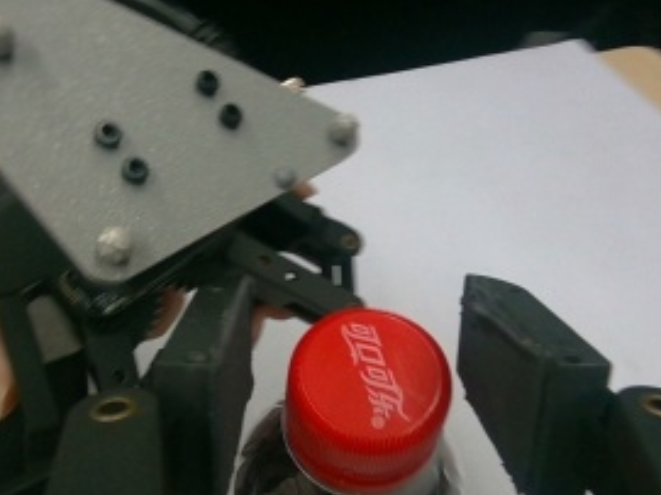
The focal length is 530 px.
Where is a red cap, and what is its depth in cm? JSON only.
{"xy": [371, 376], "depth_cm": 9.2}
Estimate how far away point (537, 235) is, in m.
0.380
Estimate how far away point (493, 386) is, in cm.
8.9
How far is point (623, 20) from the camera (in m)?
1.293
